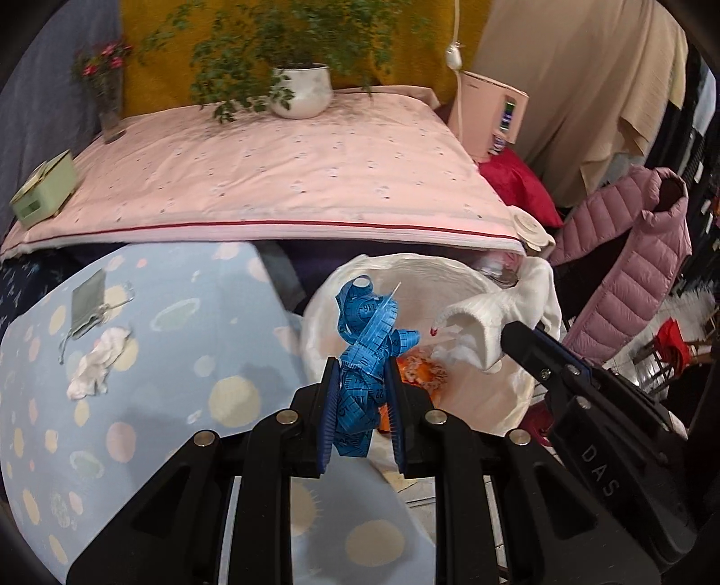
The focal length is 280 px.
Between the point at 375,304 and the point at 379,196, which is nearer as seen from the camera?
the point at 375,304

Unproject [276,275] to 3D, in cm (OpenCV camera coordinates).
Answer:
(-17.3, -3.5, 55.1)

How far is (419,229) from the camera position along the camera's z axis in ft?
1.175

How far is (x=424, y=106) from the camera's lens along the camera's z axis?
0.696 meters

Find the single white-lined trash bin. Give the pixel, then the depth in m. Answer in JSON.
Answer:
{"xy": [324, 311], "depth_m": 0.269}

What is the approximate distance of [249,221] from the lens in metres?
0.334

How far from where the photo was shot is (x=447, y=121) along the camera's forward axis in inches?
27.43

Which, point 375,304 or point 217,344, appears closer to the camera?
point 375,304

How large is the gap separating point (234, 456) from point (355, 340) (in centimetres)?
7.2

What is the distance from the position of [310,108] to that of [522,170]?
613 mm

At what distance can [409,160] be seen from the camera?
479mm

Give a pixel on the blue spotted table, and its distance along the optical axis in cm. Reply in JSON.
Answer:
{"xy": [180, 360], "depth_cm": 24.0}

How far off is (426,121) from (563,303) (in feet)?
2.135

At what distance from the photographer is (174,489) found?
0.045 metres

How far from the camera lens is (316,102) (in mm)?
540

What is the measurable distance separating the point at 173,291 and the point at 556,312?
1.310 feet

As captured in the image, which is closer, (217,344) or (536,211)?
(217,344)

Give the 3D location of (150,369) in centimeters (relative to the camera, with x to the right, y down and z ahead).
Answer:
(-22.7, 8.3, 22.7)

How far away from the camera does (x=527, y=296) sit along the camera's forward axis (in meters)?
0.130
